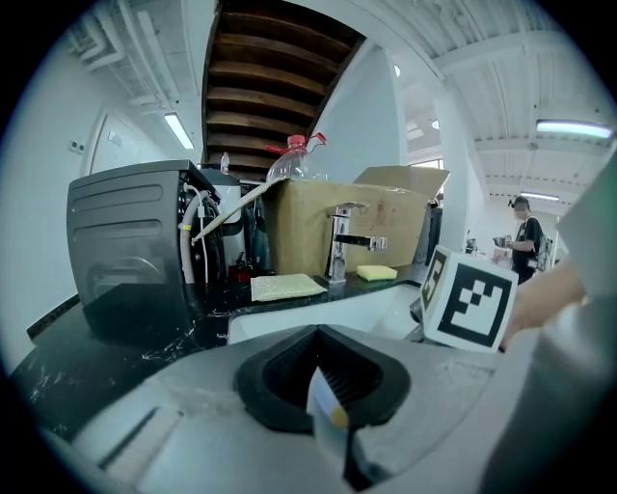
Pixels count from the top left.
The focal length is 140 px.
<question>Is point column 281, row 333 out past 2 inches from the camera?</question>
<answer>Yep.</answer>
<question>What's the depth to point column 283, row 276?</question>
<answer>About 29.7 centimeters from the camera.</answer>
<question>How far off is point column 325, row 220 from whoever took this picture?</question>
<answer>Somewhere near 33.9 centimeters.</answer>
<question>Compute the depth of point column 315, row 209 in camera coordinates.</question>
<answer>Its depth is about 32.4 centimeters.</answer>
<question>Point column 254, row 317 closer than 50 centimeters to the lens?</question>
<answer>Yep.</answer>
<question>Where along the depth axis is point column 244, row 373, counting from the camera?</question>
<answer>4.4 centimeters, roughly.</answer>
